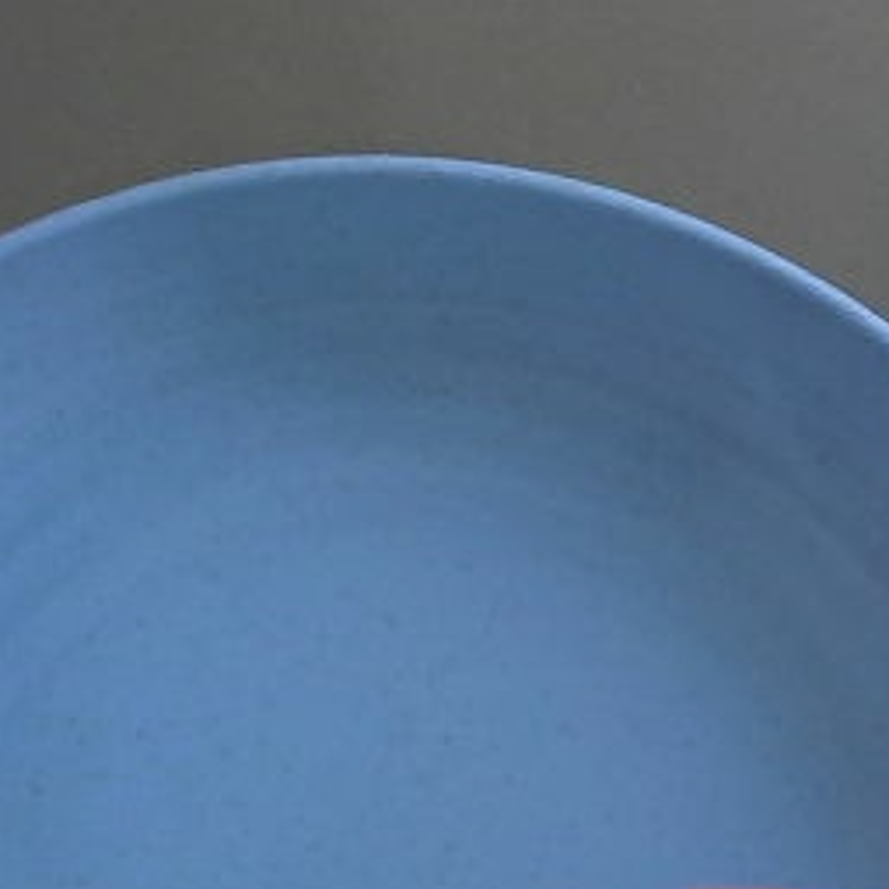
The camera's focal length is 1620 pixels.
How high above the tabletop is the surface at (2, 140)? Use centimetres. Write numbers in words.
zero centimetres
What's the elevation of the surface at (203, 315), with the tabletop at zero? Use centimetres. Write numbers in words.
two centimetres
